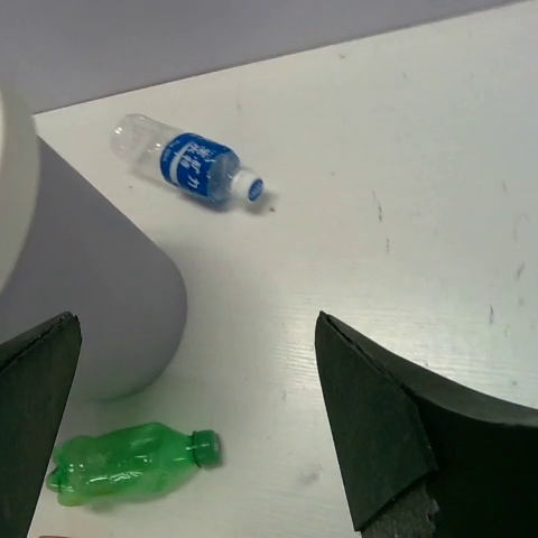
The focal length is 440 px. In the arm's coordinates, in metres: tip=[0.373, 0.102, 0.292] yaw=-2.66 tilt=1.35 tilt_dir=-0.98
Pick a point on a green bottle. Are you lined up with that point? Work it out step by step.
Green bottle: at (139, 462)
Going straight down, the gripper lands at: (345, 417)
Error right in the image ≈ -0.182 m
Error up in the image ≈ -0.035 m
Image right, in the arm's axes = (cos(yaw), sin(yaw)) = (cos(-2.66), sin(-2.66)) = (-0.886, -0.463)
Image up, in the arm's axes = (-sin(yaw), cos(yaw)) = (0.463, -0.886)
Move = error right × image right + error up × image up = -0.182 × (-0.886, -0.463) + (-0.035) × (0.463, -0.886) = (0.145, 0.115) m
Target = tip + move = (0.373, 0.102) + (0.145, 0.115) = (0.518, 0.217) m
Distance to move = √(0.145² + 0.115²) = 0.185 m
Lined up (within 0.02 m)? 0.185 ≥ 0.02, so no
